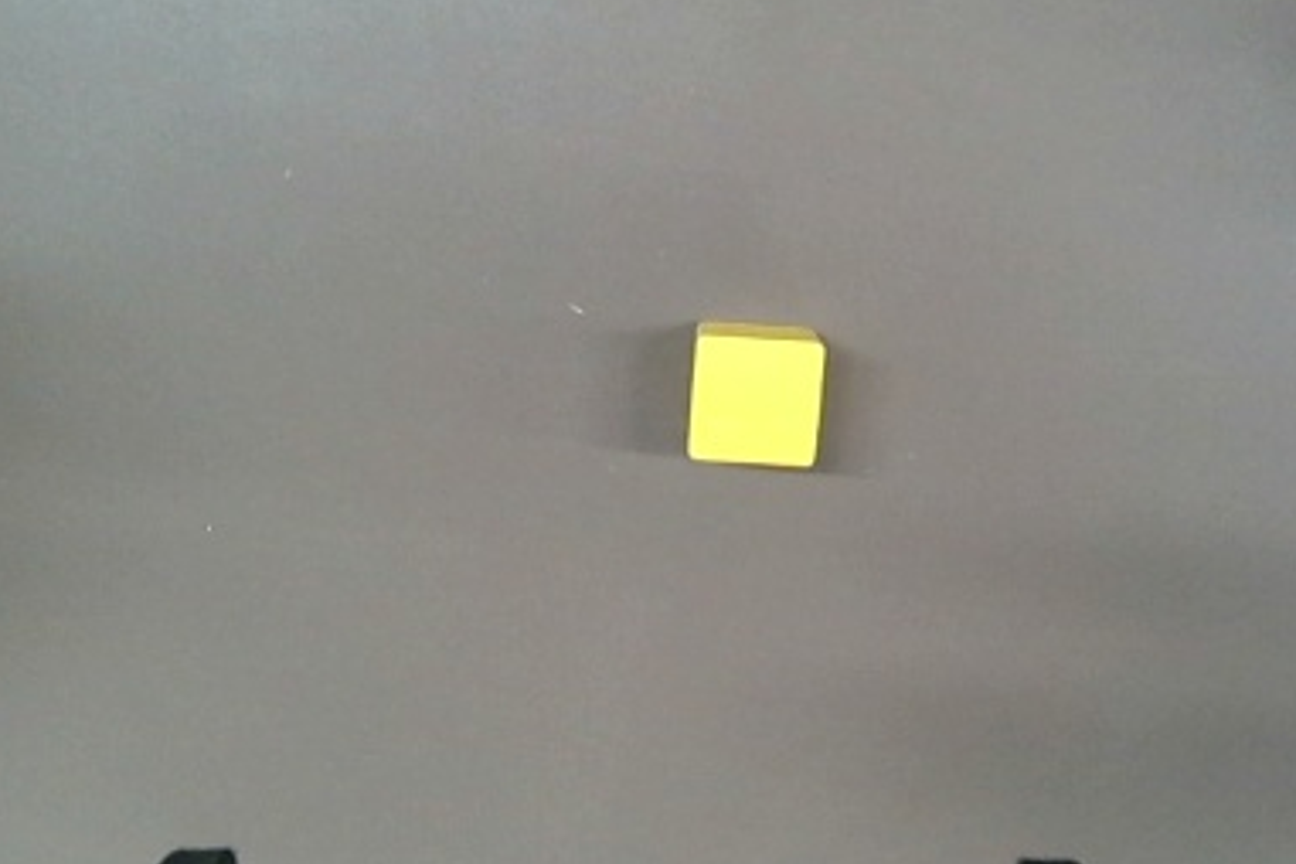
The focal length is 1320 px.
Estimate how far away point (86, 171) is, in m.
0.542
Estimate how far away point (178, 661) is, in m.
0.581
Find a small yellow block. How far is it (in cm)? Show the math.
Pixel: (760, 375)
Opposite edges: (751, 464), (762, 329)
Apparent size = √((762 − 751)² + (464 − 329)²) = 135 px
True size ≈ 5.2 cm
Depth = focal length × true size / apparent size = 1320 × 5.2 / 135 = 50.8 cm
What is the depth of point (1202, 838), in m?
0.589
